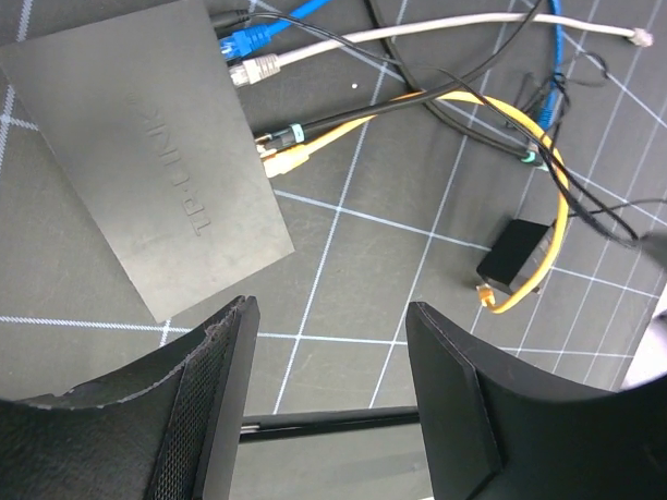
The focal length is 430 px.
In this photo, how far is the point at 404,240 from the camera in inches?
14.76

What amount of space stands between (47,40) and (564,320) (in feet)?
1.966

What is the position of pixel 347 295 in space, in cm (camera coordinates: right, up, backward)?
(1.1, -3.8, -36.1)

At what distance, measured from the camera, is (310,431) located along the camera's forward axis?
1.263 ft

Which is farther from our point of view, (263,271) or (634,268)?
(634,268)

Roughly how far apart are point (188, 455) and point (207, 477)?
0.016m

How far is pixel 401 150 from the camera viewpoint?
34.4 cm

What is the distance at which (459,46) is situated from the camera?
342mm

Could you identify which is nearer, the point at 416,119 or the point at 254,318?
the point at 254,318

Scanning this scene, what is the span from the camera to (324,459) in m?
0.402

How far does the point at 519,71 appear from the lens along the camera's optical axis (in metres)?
0.384

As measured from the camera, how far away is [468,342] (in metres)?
0.097

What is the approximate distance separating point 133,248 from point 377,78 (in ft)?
0.673

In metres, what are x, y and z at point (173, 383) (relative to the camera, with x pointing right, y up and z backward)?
(-0.028, -0.024, -0.076)

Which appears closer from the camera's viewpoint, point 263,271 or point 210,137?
point 210,137

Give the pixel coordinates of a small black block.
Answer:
[513, 255]

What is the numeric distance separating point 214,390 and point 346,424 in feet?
1.122

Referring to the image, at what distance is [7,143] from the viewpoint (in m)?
0.218
